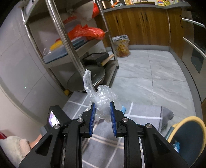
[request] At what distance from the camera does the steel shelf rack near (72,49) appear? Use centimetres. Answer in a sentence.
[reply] Seen from the camera, the steel shelf rack near (72,49) lies at a depth of 30.0 cm.
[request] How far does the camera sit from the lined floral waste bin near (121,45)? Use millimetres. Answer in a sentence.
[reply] The lined floral waste bin near (121,45) sits 962 mm from the camera.
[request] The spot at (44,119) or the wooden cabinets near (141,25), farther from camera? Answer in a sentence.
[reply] Out of the spot at (44,119) and the wooden cabinets near (141,25), the one further from the camera is the wooden cabinets near (141,25).
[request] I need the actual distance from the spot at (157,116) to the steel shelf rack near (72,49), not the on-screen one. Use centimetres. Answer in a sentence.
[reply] The distance of the spot at (157,116) from the steel shelf rack near (72,49) is about 44.2 cm.
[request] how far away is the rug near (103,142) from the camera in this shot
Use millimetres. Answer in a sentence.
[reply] From where the picture was taken, the rug near (103,142) is about 239 mm away.
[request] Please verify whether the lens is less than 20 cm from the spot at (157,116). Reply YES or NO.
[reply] NO
